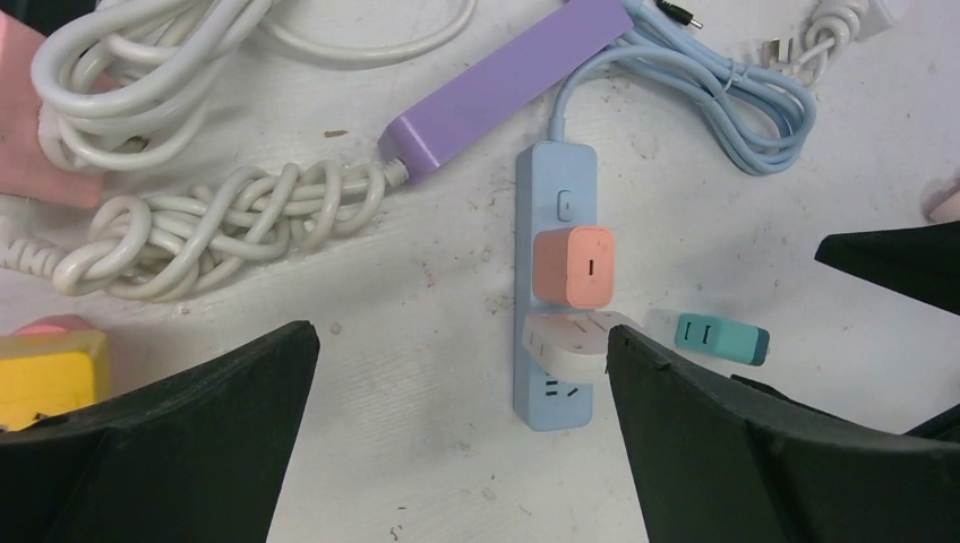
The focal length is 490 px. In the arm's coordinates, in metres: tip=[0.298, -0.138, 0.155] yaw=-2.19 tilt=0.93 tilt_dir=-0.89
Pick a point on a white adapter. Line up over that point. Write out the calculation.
White adapter: at (565, 346)
Going straight down, the gripper lands at: (385, 304)
Offset right in the picture ≈ 0.076 m
Offset up in the picture ≈ -0.017 m
Picture right, in the arm's axes = (cos(yaw), sin(yaw)) = (cos(-2.19), sin(-2.19)) = (-0.580, -0.814)
Picture up, in the arm's axes = (-sin(yaw), cos(yaw)) = (0.814, -0.580)
Move = offset right × picture right + offset up × picture up = 0.076 × (-0.580, -0.814) + (-0.017) × (0.814, -0.580) = (-0.058, -0.052) m
New position = tip + move = (0.298, -0.138) + (-0.058, -0.052) = (0.240, -0.190) m
Length of the move = √((-0.058)² + (-0.052)²) = 0.078 m
Lined up already (within 0.02 m)? 0.078 ≥ 0.02, so no
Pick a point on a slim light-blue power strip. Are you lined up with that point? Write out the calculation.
Slim light-blue power strip: at (555, 396)
Going straight down, the gripper lands at: (385, 304)
Offset right in the picture ≈ 0.098 m
Offset up in the picture ≈ -0.055 m
Picture right, in the arm's axes = (cos(yaw), sin(yaw)) = (cos(-2.19), sin(-2.19)) = (-0.580, -0.814)
Picture up, in the arm's axes = (-sin(yaw), cos(yaw)) = (0.814, -0.580)
Move = offset right × picture right + offset up × picture up = 0.098 × (-0.580, -0.814) + (-0.055) × (0.814, -0.580) = (-0.102, -0.048) m
New position = tip + move = (0.298, -0.138) + (-0.102, -0.048) = (0.196, -0.186) m
Length of the move = √((-0.102)² + (-0.048)²) = 0.113 m
Lined up (within 0.02 m)? 0.113 ≥ 0.02, so no
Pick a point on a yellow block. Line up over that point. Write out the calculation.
Yellow block: at (45, 368)
Going straight down, the gripper lands at: (385, 304)
Offset right in the picture ≈ -0.129 m
Offset up in the picture ≈ -0.016 m
Picture right, in the arm's axes = (cos(yaw), sin(yaw)) = (cos(-2.19), sin(-2.19)) = (-0.580, -0.814)
Picture up, in the arm's axes = (-sin(yaw), cos(yaw)) = (0.814, -0.580)
Move = offset right × picture right + offset up × picture up = -0.129 × (-0.580, -0.814) + (-0.016) × (0.814, -0.580) = (0.062, 0.114) m
New position = tip + move = (0.298, -0.138) + (0.062, 0.114) = (0.360, -0.024) m
Length of the move = √(0.062² + 0.114²) = 0.130 m
Lined up already (within 0.02 m)? 0.130 ≥ 0.02, so no
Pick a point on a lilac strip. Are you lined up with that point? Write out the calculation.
Lilac strip: at (503, 84)
Going straight down, the gripper lands at: (385, 304)
Offset right in the picture ≈ 0.050 m
Offset up in the picture ≈ 0.116 m
Picture right, in the arm's axes = (cos(yaw), sin(yaw)) = (cos(-2.19), sin(-2.19)) = (-0.580, -0.814)
Picture up, in the arm's axes = (-sin(yaw), cos(yaw)) = (0.814, -0.580)
Move = offset right × picture right + offset up × picture up = 0.050 × (-0.580, -0.814) + 0.116 × (0.814, -0.580) = (0.065, -0.108) m
New position = tip + move = (0.298, -0.138) + (0.065, -0.108) = (0.363, -0.246) m
Length of the move = √(0.065² + (-0.108)²) = 0.126 m
Lined up (within 0.02 m)? 0.126 ≥ 0.02, so no
